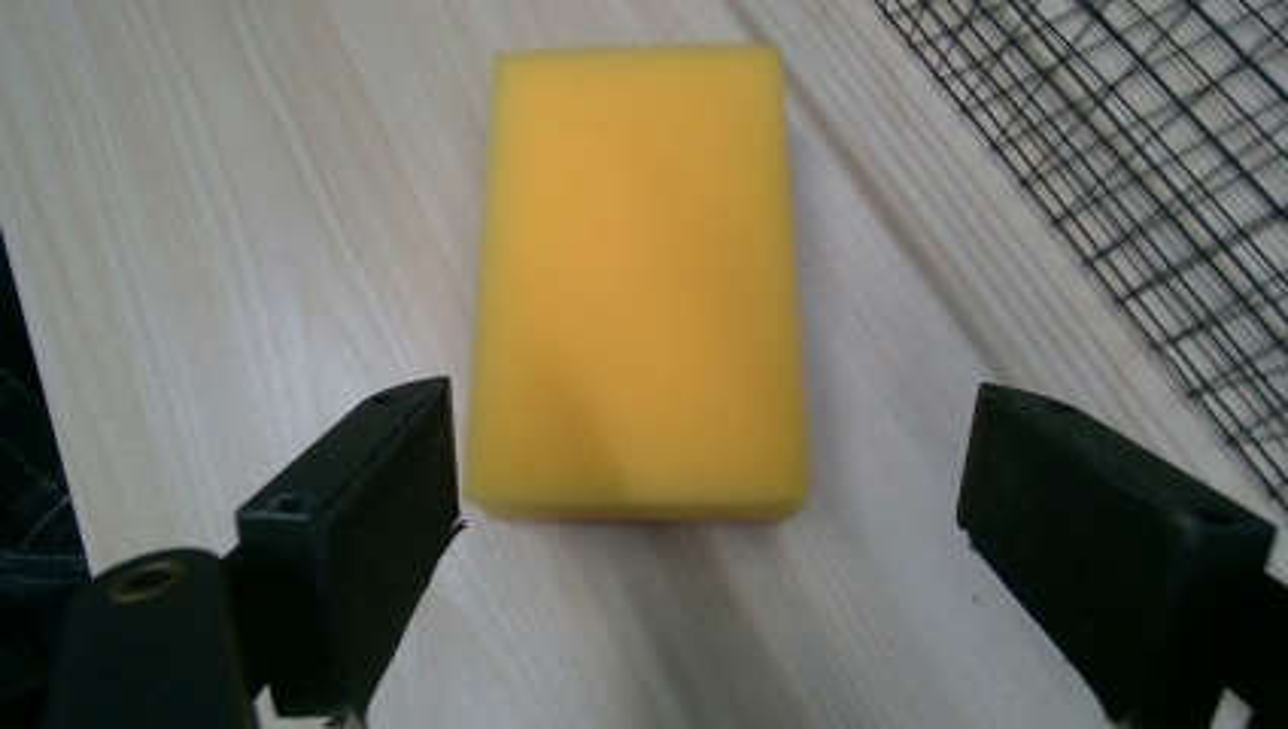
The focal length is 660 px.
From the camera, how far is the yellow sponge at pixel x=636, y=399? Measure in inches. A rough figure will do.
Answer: 5 inches.
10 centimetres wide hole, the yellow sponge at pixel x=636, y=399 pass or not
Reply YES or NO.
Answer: YES.
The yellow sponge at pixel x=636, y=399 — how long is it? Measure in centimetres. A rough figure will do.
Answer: 11 centimetres.
